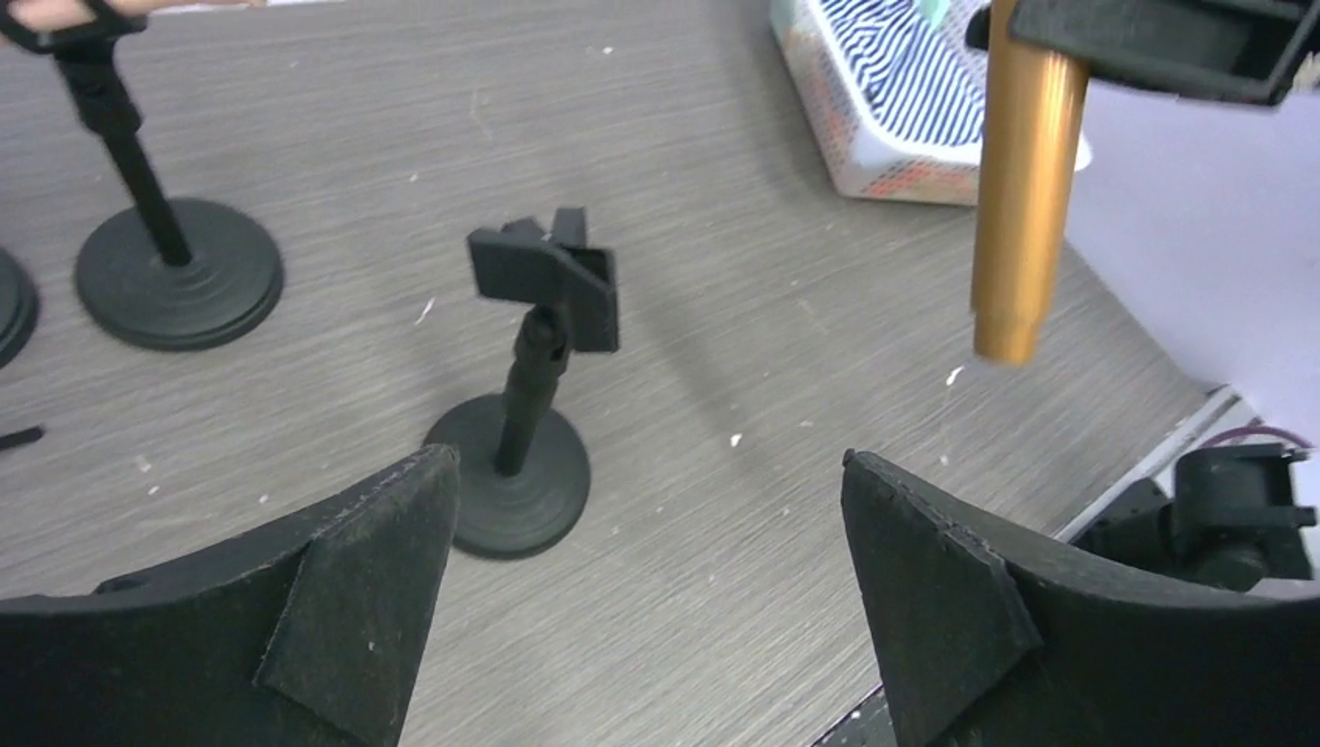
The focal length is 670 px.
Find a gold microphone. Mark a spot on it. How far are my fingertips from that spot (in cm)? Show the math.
Where the fingertips would meet: pixel (648, 458), depth ≈ 14.9 cm
Gold microphone: pixel (1037, 77), depth ≈ 22.6 cm
Ahead = object depth - fingertip depth = 22.6 - 14.9 = 7.7 cm
Right of the fingertips ≈ 13.1 cm
Down from the fingertips ≈ -12.0 cm
Total distance = √(ahead² + right² + down²) = √(7.7² + 13.1² + (-12.0)²) = 19.4 cm
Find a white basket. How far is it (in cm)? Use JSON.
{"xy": [886, 167], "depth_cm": 59.5}
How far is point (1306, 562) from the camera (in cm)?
41.5
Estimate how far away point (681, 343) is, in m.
0.526
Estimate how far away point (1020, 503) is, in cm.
55.2
